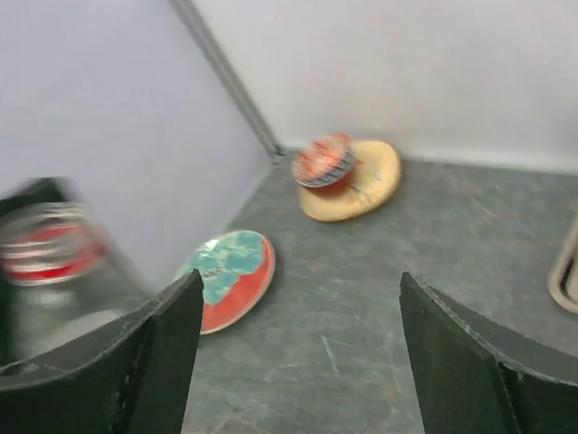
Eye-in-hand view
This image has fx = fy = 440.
> Estimate how far the surface at (118, 427) lies from the surface at (162, 37) in the physical scene.
1) 87.3 centimetres
2) 143.5 centimetres
1) 87.3 centimetres
> Which lies at a shorter distance from the camera: the surface at (274, 7) or the surface at (118, 427)?
1) the surface at (118, 427)
2) the surface at (274, 7)
1) the surface at (118, 427)
> Tell me how far into the scene the surface at (152, 23) sits, measured from the camera.
1) 139.2 centimetres
2) 48.8 centimetres
3) 28.9 centimetres
4) 82.4 centimetres
4) 82.4 centimetres
> If I drew a straight line from the surface at (567, 371) to the surface at (274, 7), how long would it be?
1) 78.6 centimetres
2) 31.5 centimetres
3) 124.3 centimetres
4) 49.7 centimetres
1) 78.6 centimetres
> What's the distance from my viewpoint to the surface at (567, 371)?
1) 13.4 centimetres
2) 6.8 centimetres
3) 9.5 centimetres
2) 6.8 centimetres
> What's the camera's distance to the surface at (162, 37)?
1) 146.7 centimetres
2) 84.3 centimetres
3) 48.4 centimetres
4) 27.8 centimetres
2) 84.3 centimetres
